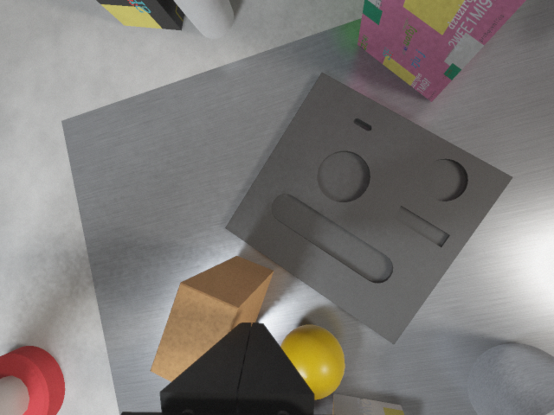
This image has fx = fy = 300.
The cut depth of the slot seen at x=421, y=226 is 3 millimeters.
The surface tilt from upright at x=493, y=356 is 2°.
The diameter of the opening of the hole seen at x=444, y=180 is 37 millimeters.
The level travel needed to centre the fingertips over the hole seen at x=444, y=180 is 170 millimeters.
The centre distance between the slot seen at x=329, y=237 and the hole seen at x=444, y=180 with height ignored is 109 millimeters.
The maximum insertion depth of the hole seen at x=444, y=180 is 5 millimeters.
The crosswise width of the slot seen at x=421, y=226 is 13 millimeters.
